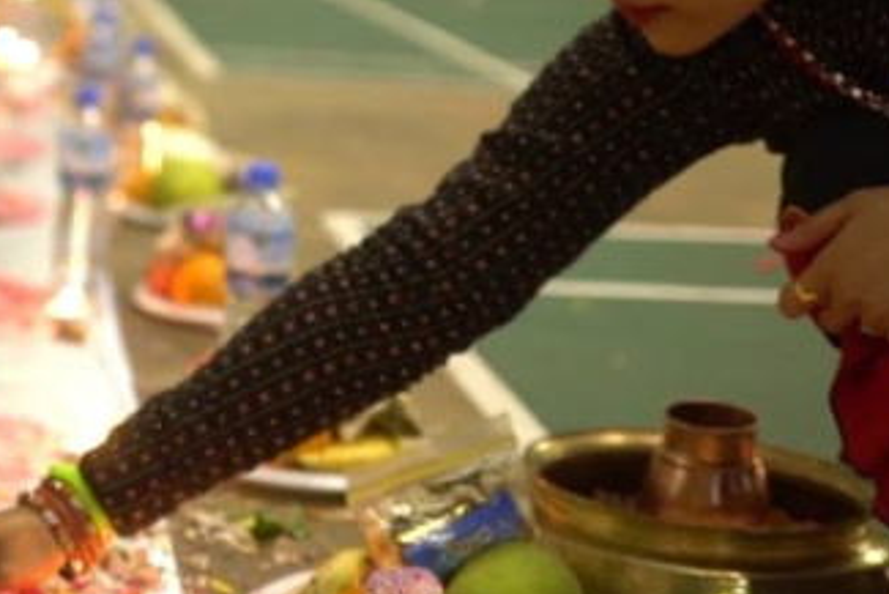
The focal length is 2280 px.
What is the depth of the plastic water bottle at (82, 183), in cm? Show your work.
Opposite edges: (91, 80), (79, 281)
Actual size ≈ 37.3 cm
Size in pixels = √((91 - 79)² + (281 - 80)²) = 201 px
Distance from the camera = focal length · actual size / size in pixels = 2280 · 37.3 / 201 = 423.1 cm
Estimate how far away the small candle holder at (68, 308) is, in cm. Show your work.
Opposite edges: (69, 282), (69, 341)
Actual size ≈ 9.0 cm
Size in pixels = 341 - 282 = 59 px
Distance from the camera = focal length · actual size / size in pixels = 2280 · 9.0 / 59 = 347.8 cm
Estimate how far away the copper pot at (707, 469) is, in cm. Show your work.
Opposite edges: (646, 477), (767, 477)
Actual size ≈ 12.9 cm
Size in pixels = 767 - 646 = 121 px
Distance from the camera = focal length · actual size / size in pixels = 2280 · 12.9 / 121 = 243.1 cm
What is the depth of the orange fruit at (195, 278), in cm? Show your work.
Opposite edges: (170, 285), (227, 286)
Actual size ≈ 9.2 cm
Size in pixels = √((227 - 170)² + (286 - 285)²) = 57 px
Distance from the camera = focal length · actual size / size in pixels = 2280 · 9.2 / 57 = 368.0 cm
